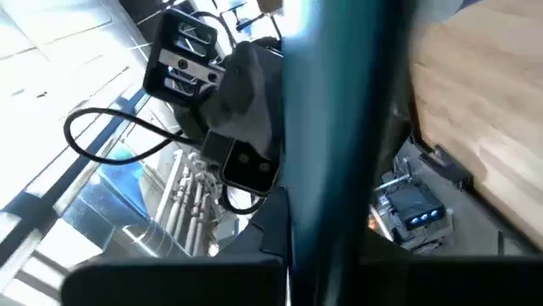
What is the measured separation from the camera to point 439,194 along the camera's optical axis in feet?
12.369

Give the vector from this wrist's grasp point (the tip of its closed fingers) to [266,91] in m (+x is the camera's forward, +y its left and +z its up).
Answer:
(0.069, 0.015, 0.060)

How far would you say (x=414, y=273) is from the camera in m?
0.035

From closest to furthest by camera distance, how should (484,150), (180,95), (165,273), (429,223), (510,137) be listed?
(165,273) < (180,95) < (510,137) < (484,150) < (429,223)

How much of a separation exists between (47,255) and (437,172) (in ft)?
6.708

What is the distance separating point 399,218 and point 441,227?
23.72 inches

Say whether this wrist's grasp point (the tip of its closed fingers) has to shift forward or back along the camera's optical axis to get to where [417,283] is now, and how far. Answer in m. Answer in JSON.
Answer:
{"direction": "back", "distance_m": 0.075}

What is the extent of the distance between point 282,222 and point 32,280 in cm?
209.1

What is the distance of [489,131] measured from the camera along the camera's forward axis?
0.444 metres

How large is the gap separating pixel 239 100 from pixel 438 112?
0.563 m

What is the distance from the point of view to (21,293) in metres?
1.463

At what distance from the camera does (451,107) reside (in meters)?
0.530

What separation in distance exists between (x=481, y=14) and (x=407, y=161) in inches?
187.26

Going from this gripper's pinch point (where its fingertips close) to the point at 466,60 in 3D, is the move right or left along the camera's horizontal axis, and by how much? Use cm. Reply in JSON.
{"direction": "right", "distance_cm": 28.9}

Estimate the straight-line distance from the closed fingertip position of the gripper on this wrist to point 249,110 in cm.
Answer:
9.4

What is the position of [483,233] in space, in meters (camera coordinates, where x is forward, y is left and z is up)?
(2.932, -2.254, -0.838)

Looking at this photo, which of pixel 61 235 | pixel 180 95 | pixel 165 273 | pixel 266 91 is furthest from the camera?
pixel 61 235

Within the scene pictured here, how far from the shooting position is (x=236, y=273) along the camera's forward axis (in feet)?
0.111

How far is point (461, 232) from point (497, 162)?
386.8 cm

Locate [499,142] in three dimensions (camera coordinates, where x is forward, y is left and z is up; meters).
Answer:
(0.434, -0.359, 0.021)

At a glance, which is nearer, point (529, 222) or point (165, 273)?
point (165, 273)

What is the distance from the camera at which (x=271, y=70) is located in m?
0.177

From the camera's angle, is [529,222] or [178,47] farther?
[529,222]

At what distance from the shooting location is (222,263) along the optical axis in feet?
0.111

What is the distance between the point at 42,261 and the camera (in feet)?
5.180

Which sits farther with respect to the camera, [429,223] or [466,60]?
[429,223]

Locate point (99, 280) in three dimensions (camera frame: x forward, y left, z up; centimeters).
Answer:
(3.4, 2.2, -1.5)
